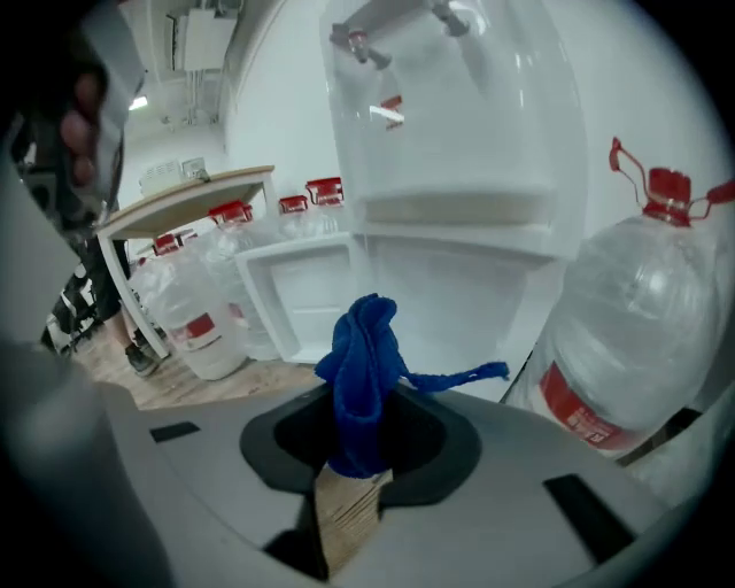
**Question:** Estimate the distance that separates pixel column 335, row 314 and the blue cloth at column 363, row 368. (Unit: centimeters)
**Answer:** 33.8 centimeters

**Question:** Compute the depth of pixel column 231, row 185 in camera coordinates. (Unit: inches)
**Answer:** 22.1 inches

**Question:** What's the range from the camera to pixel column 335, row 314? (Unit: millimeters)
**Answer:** 422 millimeters

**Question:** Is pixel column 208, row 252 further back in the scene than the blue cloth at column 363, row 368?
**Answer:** Yes

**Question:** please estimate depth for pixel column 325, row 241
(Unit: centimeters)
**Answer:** 31.2 centimeters

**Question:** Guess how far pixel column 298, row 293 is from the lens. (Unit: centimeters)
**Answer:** 40.6 centimeters

